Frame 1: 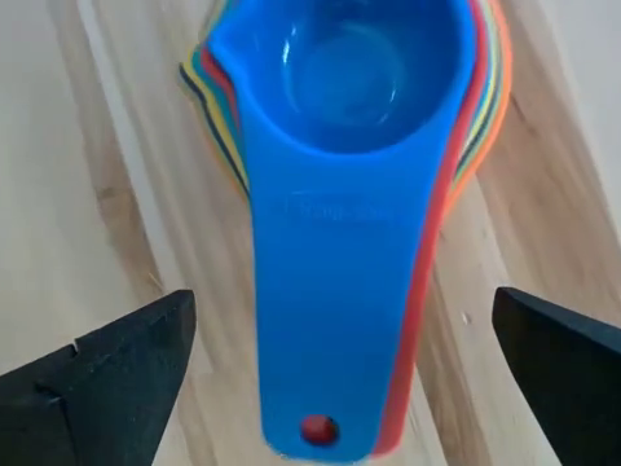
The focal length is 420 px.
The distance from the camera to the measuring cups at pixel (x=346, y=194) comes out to 9.1 centimetres.
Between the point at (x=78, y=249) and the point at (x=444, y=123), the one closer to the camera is the point at (x=444, y=123).
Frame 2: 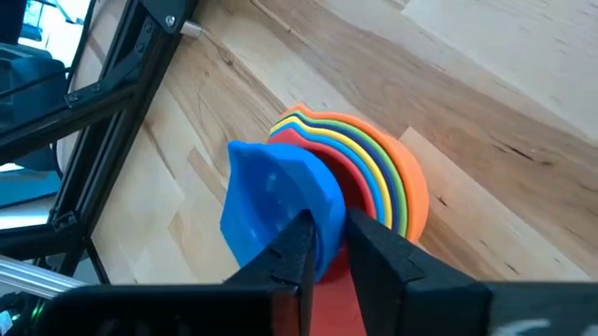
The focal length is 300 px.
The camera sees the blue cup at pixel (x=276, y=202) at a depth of 12.5 centimetres.
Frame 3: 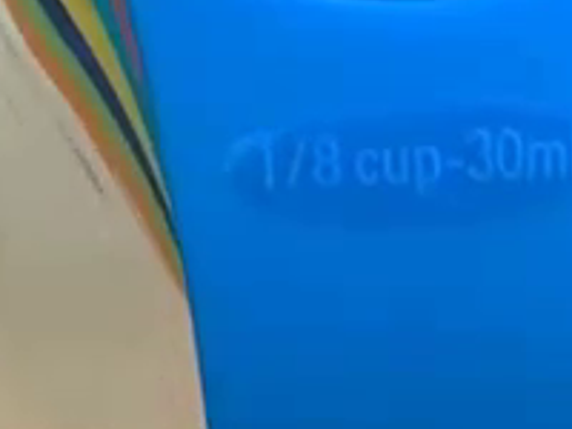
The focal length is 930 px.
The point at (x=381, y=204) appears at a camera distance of 6.8 centimetres.
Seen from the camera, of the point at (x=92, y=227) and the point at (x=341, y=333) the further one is the point at (x=92, y=227).
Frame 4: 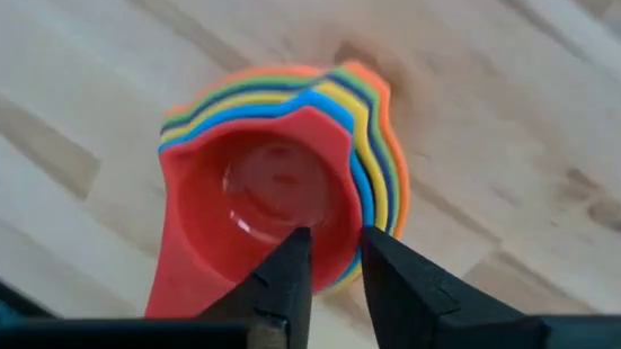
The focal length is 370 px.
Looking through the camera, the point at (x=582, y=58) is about 14.3 centimetres away.
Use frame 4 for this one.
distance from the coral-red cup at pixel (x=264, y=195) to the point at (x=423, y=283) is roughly 7.3 centimetres
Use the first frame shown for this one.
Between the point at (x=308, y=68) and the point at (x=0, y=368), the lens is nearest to the point at (x=308, y=68).
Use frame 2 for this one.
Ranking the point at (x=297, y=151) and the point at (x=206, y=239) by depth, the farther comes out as the point at (x=206, y=239).
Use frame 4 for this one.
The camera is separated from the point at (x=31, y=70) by 18.5 centimetres.
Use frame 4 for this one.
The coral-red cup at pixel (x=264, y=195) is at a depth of 13.0 centimetres.
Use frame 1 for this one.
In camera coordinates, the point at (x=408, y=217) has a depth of 9.1 centimetres.
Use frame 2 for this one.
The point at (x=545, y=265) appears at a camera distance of 13.8 centimetres.
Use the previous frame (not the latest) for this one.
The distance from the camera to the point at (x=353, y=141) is 6.8 centimetres.
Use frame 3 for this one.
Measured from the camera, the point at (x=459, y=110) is 6.7 centimetres away.
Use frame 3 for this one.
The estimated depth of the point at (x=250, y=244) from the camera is 6.9 centimetres.
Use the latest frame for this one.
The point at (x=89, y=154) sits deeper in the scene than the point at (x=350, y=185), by 9.2 centimetres.
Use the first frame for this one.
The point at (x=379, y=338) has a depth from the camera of 9.6 centimetres.
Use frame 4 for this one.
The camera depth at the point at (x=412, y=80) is 15.7 centimetres.
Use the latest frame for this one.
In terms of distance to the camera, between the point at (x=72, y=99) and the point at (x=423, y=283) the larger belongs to the point at (x=72, y=99).
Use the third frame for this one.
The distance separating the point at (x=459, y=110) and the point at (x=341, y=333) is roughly 1.8 centimetres.
